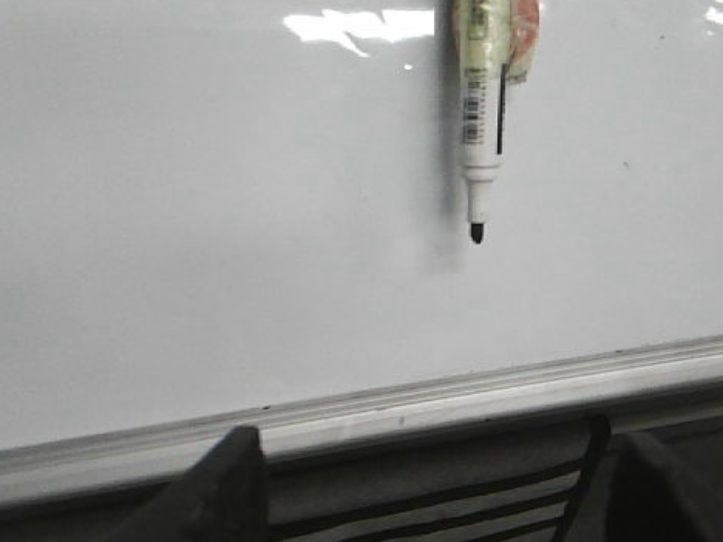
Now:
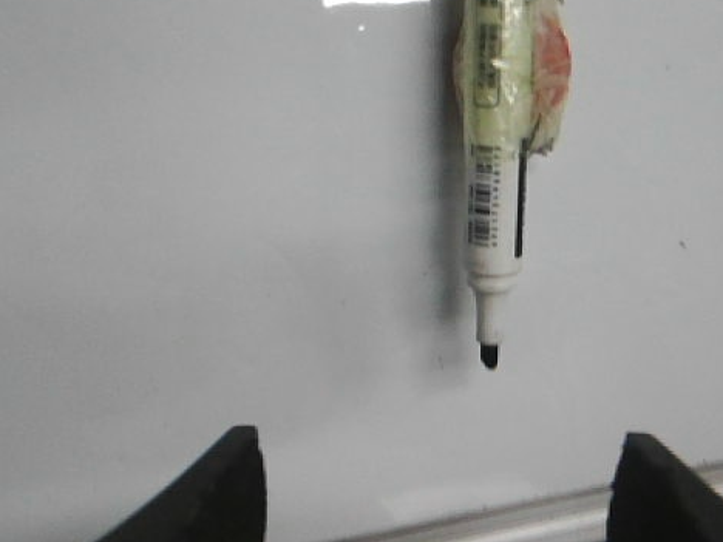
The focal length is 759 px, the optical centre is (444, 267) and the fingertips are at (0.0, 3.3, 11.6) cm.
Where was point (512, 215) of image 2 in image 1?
[494, 120]
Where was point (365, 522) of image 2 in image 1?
[377, 379]
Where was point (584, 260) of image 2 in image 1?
[553, 172]
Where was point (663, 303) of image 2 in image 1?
[614, 211]
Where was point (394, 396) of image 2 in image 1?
[404, 273]
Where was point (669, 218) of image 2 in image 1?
[616, 145]
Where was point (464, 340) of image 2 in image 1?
[459, 229]
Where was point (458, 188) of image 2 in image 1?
[454, 111]
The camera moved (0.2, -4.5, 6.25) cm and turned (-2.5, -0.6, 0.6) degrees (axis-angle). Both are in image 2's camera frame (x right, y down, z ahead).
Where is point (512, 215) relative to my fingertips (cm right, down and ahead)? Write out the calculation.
Match in image 1: (494, 120)
Lens distortion: small
Without the rotation = (494, 120) rotated by (2.5, 0.6, -0.6) degrees = (501, 85)
Disparity in y = 85 - 215 = -130 px
Pixels from centre = 85 - 267 = -182 px
Depth = (focal length * move down - pixels from centre * move ahead) / disparity = (759 * (-4.5) - (-182) * 6.25) / (-130) = (-3415.5 - (-1137.5)) / (-130) = -2278 / (-130) = 17.5 cm
Right of the camera = (x - centre x) * depth / focal length = (512 - 444) * 17.5 / 759 = 1.6 cm
Down from the camera = (y - centre y) * depth / focal length = (215 - 267) * 17.5 / 759 = -1.2 cm
From the fingertips = (right, down, depth) - fingertips = (1.6, -1.2, 17.5) - (0.0, 3.3, 11.6) = (1.6, -4.5, 5.9) cm
Would closing now pinch that exact spot? no
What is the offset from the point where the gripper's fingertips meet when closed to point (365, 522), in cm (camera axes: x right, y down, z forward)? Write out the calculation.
Match in image 1: (377, 379)
Lens distortion: small
Without the rotation = (377, 379) rotated by (2.5, 0.6, -0.6) degrees = (386, 346)
Disparity in y = 346 - 522 = -176 px
Pixels from centre = 346 - 267 = 79 px
Depth = (focal length * move down - pixels from centre * move ahead) / disparity = (759 * (-4.5) - 79 * 6.25) / (-176) = (-3415.5 - 493.75) / (-176) = -3909.25 / (-176) = 22.2 cm
Right of the camera = (x - centre x) * depth / focal length = (365 - 444) * 22.2 / 759 = -2.3 cm
Down from the camera = (y - centre y) * depth / focal length = (522 - 267) * 22.2 / 759 = 7.5 cm
From the fingertips = (right, down, depth) - fingertips = (-2.3, 7.5, 22.2) - (0.0, 3.3, 11.6) = (-2.3, 4.2, 10.6) cm
Would closing now pinch that exact spot? no
